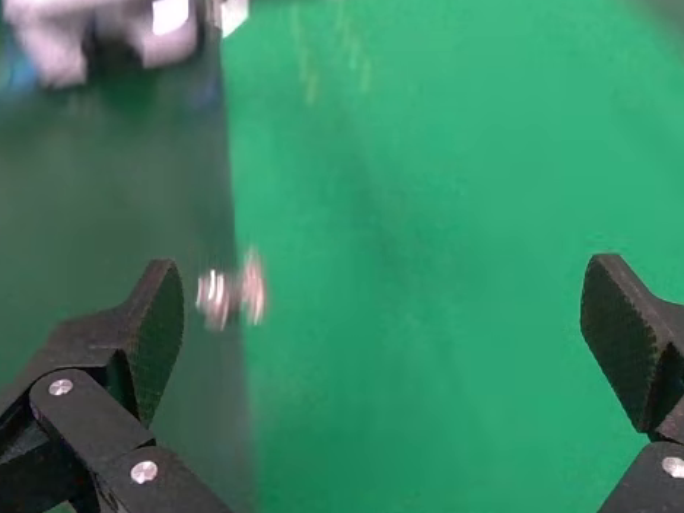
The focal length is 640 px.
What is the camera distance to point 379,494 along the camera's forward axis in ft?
1.59

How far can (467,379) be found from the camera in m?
0.53

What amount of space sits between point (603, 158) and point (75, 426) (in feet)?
2.14

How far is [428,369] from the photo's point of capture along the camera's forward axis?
541mm

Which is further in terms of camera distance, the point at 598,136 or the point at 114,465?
the point at 598,136

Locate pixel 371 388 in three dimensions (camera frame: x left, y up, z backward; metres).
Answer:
(-0.025, -0.111, -0.541)

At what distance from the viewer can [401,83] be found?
2.585 ft

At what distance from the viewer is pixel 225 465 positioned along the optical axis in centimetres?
52.4

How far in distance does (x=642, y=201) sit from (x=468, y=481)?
12.69 inches

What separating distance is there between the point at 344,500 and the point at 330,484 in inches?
0.67

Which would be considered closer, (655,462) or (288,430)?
(655,462)

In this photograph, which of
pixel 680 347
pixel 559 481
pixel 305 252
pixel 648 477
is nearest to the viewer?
pixel 648 477

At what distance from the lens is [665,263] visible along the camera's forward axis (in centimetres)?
56.5

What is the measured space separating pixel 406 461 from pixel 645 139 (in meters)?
0.42

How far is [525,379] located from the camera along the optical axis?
1.708 ft

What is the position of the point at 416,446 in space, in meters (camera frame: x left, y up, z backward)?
(-0.058, -0.149, -0.503)

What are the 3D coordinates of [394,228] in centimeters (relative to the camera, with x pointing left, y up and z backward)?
(-5.3, 2.9, -64.3)

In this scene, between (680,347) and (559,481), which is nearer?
(680,347)

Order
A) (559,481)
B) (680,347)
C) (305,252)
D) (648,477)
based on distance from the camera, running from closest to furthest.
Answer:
(648,477)
(680,347)
(559,481)
(305,252)

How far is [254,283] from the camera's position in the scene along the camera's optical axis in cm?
63.2

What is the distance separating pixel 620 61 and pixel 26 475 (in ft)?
2.60

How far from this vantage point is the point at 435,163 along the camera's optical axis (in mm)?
690
